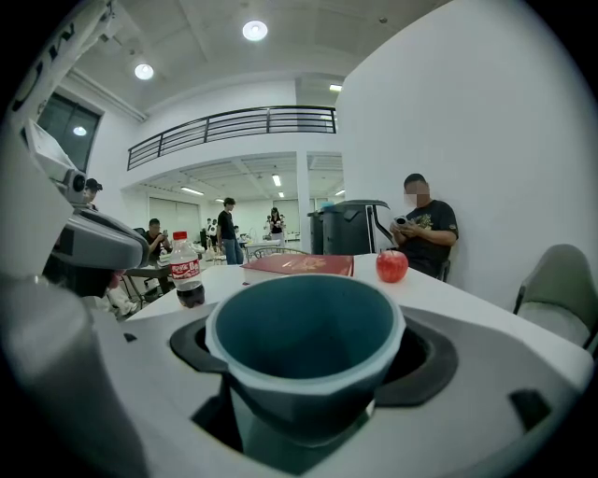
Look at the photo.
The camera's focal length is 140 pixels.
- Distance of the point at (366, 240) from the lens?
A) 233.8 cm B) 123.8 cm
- B
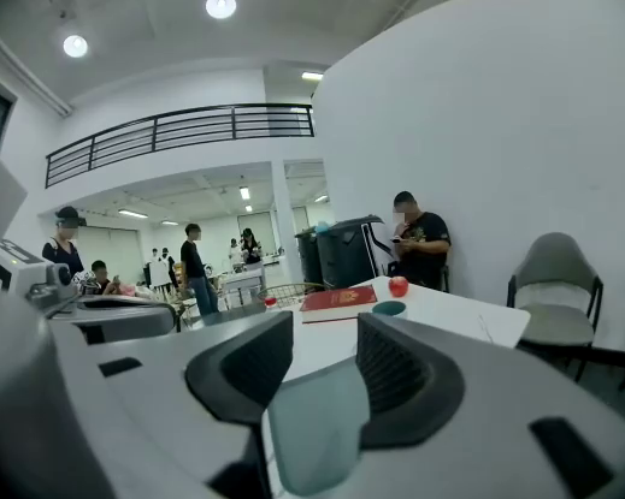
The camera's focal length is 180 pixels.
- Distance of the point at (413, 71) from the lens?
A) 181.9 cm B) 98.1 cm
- B
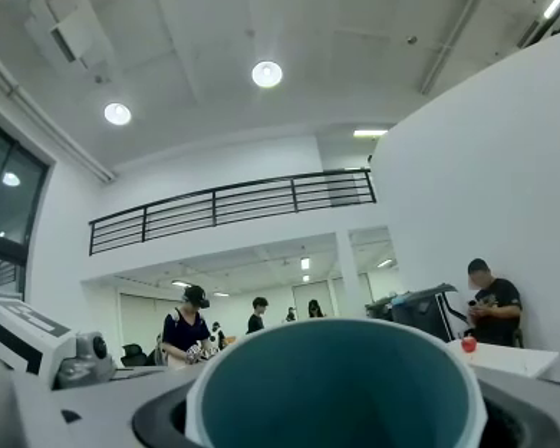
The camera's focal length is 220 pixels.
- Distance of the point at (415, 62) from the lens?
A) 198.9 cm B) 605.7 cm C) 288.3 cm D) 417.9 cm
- D
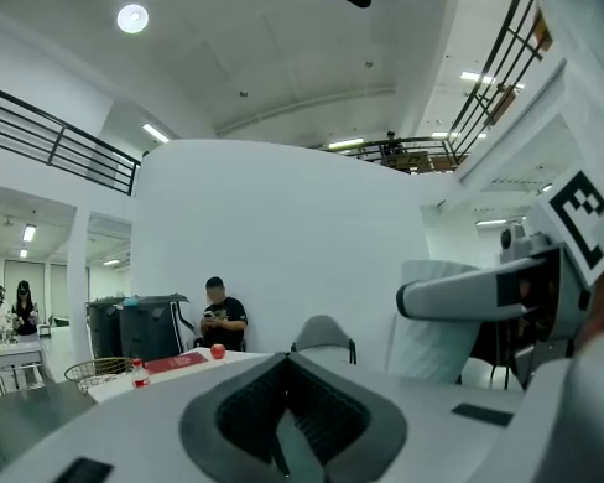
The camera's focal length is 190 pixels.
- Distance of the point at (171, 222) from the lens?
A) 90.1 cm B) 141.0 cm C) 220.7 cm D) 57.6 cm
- C
